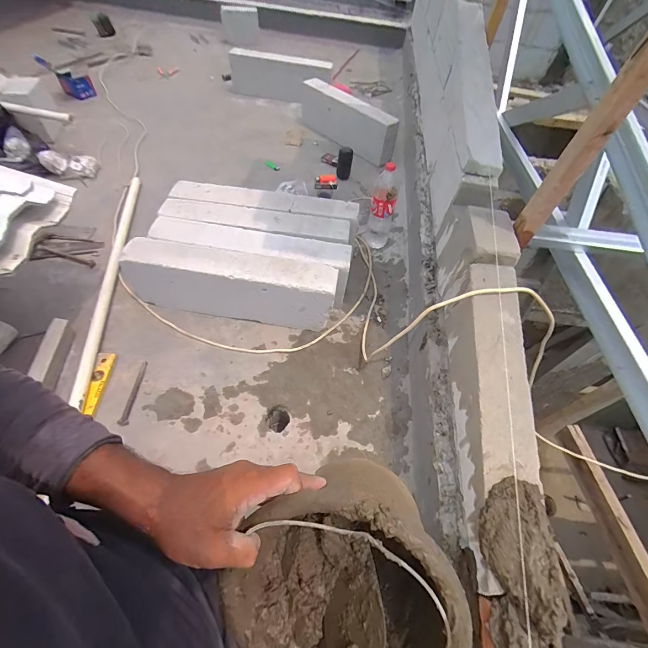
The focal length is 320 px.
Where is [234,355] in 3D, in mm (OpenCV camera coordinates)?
(-264, 92, 954)

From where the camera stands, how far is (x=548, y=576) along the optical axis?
435 mm

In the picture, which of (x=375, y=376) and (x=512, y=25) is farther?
(x=512, y=25)

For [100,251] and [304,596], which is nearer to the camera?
[304,596]

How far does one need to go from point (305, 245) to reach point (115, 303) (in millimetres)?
620

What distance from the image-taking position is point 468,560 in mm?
538

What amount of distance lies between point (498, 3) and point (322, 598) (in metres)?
1.581

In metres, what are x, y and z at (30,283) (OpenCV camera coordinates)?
(-0.892, -0.123, 0.985)

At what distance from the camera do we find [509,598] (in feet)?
1.504

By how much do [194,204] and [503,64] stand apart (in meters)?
1.579

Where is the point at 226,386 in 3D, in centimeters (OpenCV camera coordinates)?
(-26.9, 17.2, 89.2)

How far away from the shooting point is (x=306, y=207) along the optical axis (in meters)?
1.082

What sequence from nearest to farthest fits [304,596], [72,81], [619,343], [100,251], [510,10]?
[304,596], [619,343], [100,251], [510,10], [72,81]

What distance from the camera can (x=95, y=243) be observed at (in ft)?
3.752

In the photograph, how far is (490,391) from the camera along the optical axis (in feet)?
1.921

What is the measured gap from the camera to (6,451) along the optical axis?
279 millimetres

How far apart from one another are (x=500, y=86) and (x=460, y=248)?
130.3cm

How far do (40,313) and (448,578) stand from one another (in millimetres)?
1180

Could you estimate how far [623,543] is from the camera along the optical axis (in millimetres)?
1235

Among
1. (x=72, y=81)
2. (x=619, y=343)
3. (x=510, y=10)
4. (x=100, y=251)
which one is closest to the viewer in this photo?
(x=619, y=343)

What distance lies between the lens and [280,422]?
0.978 meters

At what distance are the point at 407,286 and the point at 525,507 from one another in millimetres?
745

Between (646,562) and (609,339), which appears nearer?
(609,339)
